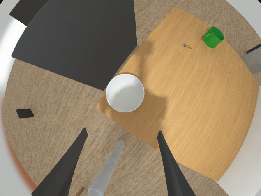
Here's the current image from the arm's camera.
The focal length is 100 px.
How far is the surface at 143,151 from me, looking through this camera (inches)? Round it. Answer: 45 inches
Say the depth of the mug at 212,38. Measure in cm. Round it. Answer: 30 centimeters
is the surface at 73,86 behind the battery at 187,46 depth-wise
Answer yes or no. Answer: Yes
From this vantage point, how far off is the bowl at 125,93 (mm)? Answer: 383 millimeters
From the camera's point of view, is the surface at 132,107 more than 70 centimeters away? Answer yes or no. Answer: No
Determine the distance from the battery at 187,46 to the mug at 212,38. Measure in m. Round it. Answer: 0.15 meters
